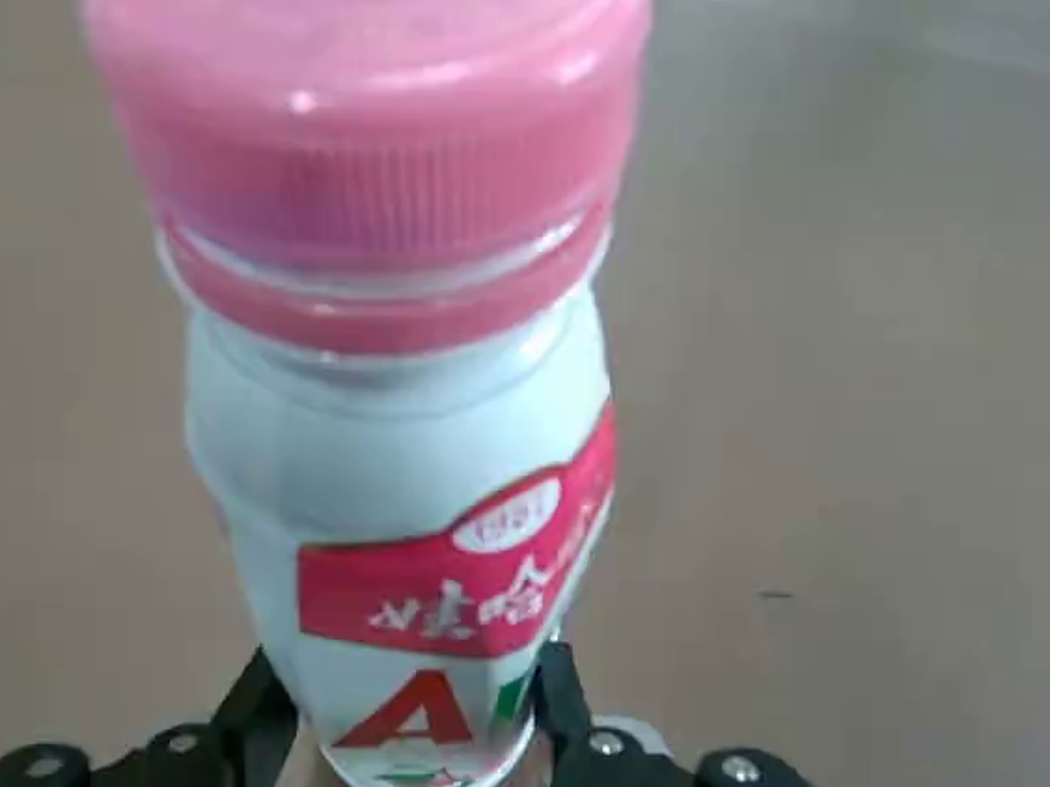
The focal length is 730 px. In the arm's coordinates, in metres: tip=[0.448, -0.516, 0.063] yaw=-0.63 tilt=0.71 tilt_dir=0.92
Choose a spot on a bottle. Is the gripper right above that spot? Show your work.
Bottle: at (416, 433)
Going straight down, the gripper lands at: (418, 675)
Error right in the picture ≈ 0.004 m
Error up in the picture ≈ -0.005 m (measured in the arm's xy plane; from this camera angle, the point appears above the landing spot)
Picture right, in the arm's axes = (cos(yaw), sin(yaw)) = (cos(-0.63), sin(-0.63)) = (0.808, -0.589)
Picture up, in the arm's axes = (-sin(yaw), cos(yaw)) = (0.589, 0.808)
Move = error right · picture right + error up · picture up = 0.004 · (0.808, -0.589) + (-0.005) · (0.589, 0.808) = (0.000, -0.006) m
Goal = tip + move = (0.448, -0.516) + (0.000, -0.006) = (0.448, -0.522) m
Length of the move = √(0.000² + (-0.006)²) = 0.006 m
Lined up (within 0.02 m)? 0.006 < 0.02, so yes
